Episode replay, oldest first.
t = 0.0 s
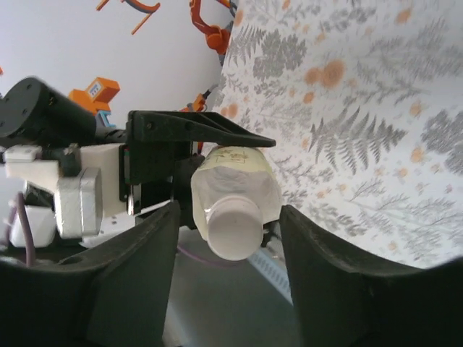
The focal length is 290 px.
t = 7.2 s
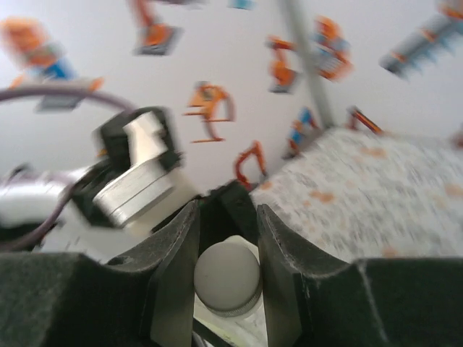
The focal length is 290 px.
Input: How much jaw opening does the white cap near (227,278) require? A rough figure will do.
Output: 3 cm
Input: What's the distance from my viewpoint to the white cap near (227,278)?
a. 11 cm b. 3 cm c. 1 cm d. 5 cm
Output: a
